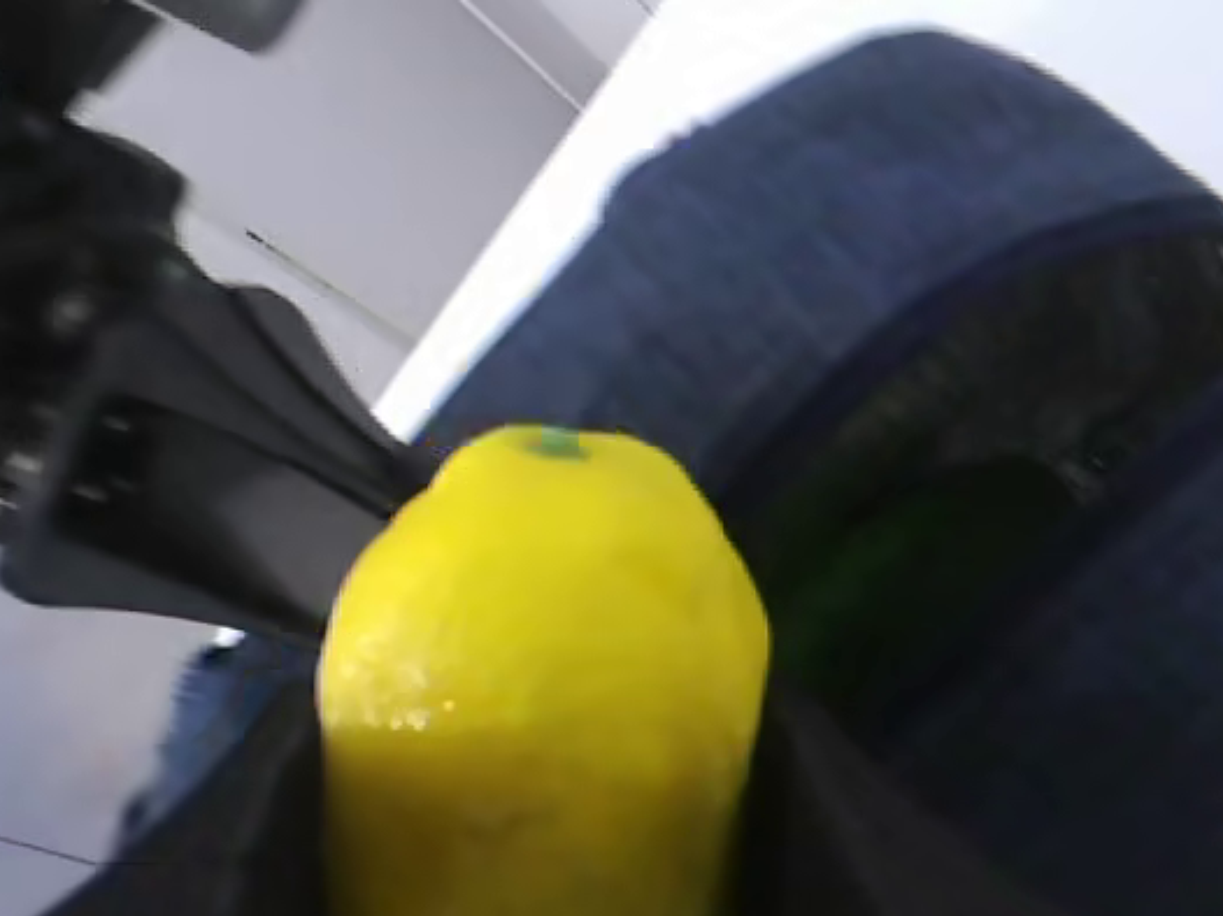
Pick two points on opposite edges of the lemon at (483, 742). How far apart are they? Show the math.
Physical span: about 3.9 cm
Endpoints: (321, 718), (742, 781)
Span in pixels = sqrt((742 - 321)^2 + (781 - 718)^2) = 426 px
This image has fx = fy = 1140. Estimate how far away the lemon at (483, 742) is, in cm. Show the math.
Depth = focal length * physical span / span in pixels = 1140 * 3.9 / 426 = 10.4 cm
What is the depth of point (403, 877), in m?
0.104
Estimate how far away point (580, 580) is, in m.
0.102
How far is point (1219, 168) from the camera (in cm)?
35.2
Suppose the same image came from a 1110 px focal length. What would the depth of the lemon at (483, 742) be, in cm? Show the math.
Depth = focal length * physical span / span in pixels = 1110 * 3.9 / 426 = 10.2 cm
